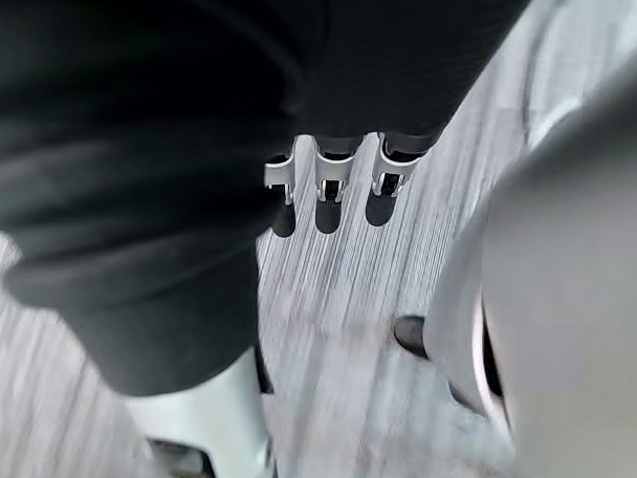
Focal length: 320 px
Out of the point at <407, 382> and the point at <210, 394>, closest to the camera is the point at <210, 394>.
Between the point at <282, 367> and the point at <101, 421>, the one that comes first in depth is the point at <282, 367>.
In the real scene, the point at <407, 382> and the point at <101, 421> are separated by 696 mm, point to point.
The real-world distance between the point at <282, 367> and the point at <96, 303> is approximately 586 mm.
